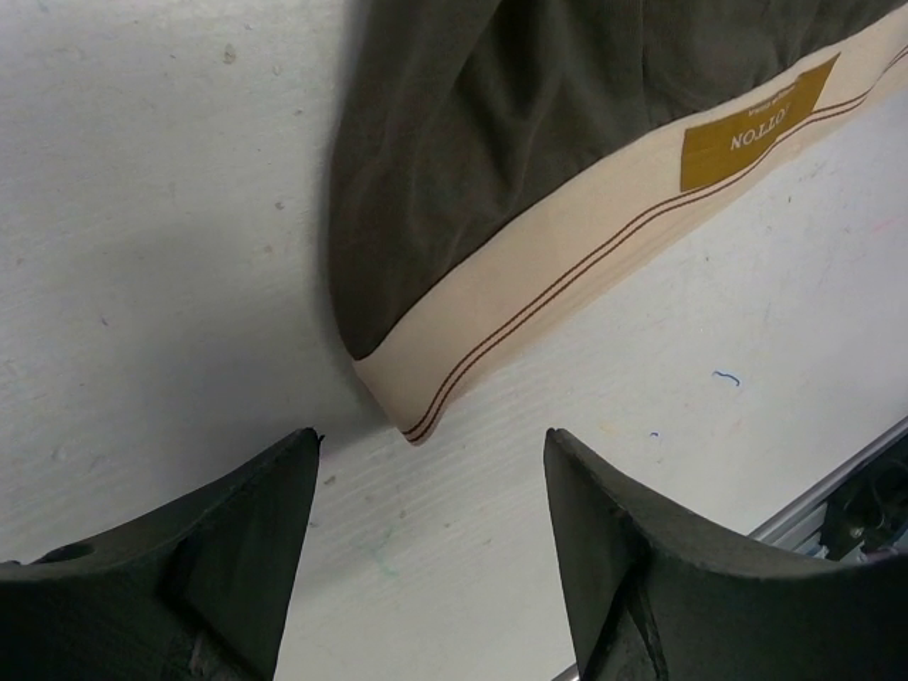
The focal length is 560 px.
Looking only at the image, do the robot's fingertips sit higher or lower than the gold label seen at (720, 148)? lower
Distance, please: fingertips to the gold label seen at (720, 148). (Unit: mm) 125
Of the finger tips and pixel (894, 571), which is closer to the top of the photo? the finger tips
